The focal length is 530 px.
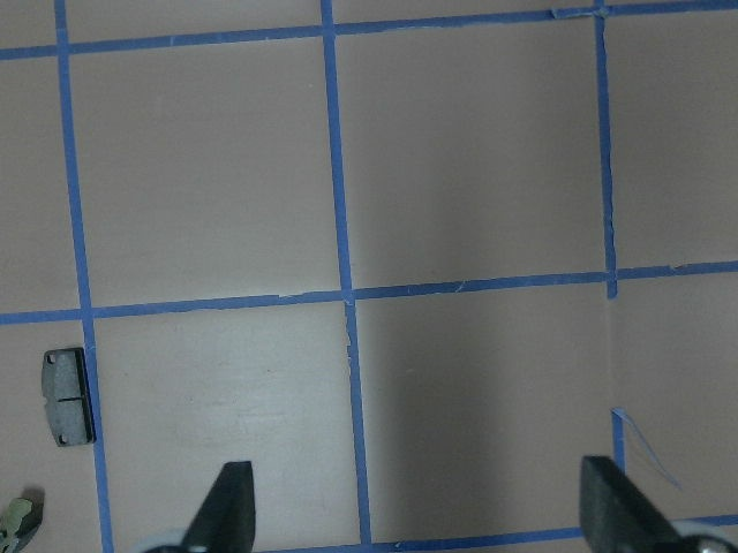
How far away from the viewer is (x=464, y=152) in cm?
48.3

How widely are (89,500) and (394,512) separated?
282mm

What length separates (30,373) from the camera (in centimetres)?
48.7

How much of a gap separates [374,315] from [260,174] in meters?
0.164

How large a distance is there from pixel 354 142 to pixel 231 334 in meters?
0.207

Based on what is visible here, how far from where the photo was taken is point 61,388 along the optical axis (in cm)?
47.9

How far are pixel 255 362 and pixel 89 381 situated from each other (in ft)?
0.498

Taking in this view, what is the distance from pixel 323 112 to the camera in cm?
48.0

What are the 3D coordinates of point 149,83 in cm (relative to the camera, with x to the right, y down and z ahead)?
(-19.9, -17.5, 47.7)

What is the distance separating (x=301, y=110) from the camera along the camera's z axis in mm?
480

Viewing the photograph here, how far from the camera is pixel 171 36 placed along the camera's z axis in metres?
0.476

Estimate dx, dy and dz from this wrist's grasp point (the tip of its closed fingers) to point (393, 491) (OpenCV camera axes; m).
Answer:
(0.008, 0.139, 0.334)

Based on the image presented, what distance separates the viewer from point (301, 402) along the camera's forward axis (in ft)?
1.610

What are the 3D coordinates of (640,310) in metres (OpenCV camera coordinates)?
(0.246, 0.029, 0.490)

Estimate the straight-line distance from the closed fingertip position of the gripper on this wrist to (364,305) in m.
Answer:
0.329

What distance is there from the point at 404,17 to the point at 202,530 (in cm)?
46.8

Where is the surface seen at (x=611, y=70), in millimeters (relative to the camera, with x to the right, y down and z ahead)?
(216, -187, 481)

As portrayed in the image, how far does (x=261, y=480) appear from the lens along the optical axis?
1.618 ft

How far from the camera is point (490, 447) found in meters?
0.494

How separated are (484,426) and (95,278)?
1.248 feet

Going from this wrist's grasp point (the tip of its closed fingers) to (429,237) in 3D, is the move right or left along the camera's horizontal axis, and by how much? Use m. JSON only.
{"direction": "right", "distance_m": 0.040}

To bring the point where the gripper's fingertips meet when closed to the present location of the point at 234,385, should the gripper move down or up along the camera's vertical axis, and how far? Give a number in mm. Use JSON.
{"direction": "down", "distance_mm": 40}
